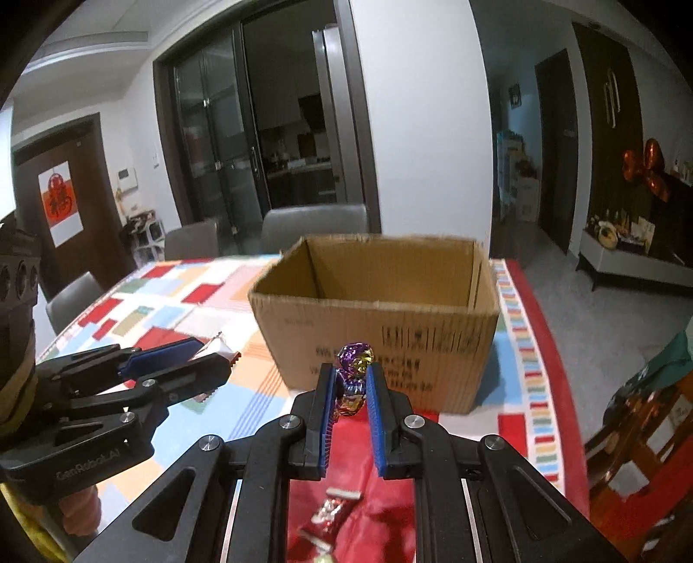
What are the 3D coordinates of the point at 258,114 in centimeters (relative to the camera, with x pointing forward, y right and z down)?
(306.7, -135.1, -268.8)

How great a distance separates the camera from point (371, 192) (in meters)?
1.322

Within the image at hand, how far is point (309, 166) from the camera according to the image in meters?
3.145

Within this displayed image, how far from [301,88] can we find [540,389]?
3.957 meters

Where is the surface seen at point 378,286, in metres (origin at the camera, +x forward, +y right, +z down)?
(0.372, 0.039, -0.017)

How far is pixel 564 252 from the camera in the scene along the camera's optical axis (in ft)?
6.777

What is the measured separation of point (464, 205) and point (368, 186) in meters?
0.508

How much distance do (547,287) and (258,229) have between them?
2203 millimetres

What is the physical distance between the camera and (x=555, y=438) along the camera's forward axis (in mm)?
204

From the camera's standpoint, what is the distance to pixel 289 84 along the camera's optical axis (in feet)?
8.919

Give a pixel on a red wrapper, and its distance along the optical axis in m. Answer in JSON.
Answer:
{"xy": [329, 516], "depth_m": 0.179}

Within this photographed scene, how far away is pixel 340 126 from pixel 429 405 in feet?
5.055

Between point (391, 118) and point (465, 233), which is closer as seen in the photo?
point (391, 118)

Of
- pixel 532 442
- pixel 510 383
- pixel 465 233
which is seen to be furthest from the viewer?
pixel 465 233

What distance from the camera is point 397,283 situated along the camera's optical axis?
0.361 metres

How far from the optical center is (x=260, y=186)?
155.8 cm

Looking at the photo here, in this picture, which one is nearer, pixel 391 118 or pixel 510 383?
pixel 510 383

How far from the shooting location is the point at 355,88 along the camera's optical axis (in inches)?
40.08
